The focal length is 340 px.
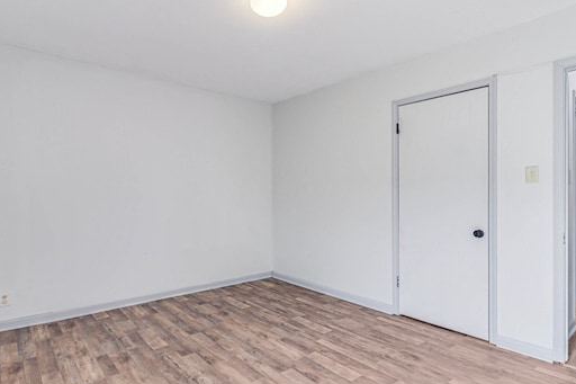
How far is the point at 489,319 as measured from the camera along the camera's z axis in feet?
9.50

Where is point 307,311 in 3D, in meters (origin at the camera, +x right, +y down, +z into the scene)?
(0.20, 1.27, 3.60)

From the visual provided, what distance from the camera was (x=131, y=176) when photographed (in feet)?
12.0

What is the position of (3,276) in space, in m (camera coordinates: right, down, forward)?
(-2.54, 0.76, 2.88)

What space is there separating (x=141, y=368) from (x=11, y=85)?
273cm

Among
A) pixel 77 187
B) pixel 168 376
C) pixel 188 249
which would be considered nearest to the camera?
pixel 168 376

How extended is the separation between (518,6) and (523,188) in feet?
4.27

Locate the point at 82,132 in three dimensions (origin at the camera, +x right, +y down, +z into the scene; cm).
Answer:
(-208, -60, 336)

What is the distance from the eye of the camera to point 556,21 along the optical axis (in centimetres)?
260

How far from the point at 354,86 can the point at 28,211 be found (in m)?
3.55

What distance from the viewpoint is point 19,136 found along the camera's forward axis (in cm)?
300

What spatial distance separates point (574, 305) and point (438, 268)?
4.11 ft

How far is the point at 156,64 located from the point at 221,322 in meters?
2.67

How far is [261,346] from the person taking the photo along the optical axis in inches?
108

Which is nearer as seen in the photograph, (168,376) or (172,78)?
(168,376)

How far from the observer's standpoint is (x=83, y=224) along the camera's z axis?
10.9ft

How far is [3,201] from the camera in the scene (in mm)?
2898

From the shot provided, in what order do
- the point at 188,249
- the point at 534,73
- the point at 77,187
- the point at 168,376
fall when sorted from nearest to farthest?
the point at 168,376 < the point at 534,73 < the point at 77,187 < the point at 188,249

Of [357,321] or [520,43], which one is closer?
[520,43]

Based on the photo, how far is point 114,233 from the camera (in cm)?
353

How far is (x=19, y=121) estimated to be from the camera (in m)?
3.00

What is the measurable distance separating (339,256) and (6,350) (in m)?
3.28

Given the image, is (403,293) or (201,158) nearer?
(403,293)
